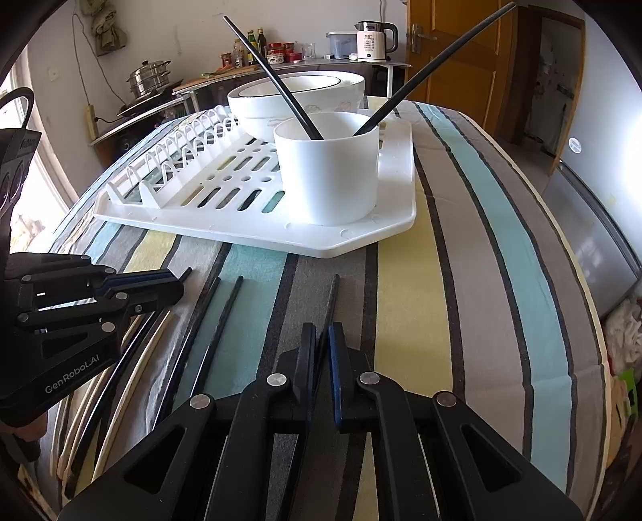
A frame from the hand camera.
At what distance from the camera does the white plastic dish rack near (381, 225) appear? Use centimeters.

15

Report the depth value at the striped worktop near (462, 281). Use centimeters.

14

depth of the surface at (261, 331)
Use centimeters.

13

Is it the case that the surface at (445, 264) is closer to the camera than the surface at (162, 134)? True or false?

True

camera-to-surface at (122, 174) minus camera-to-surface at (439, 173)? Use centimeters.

4

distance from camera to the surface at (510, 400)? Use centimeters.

9

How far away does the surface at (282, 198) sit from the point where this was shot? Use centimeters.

19

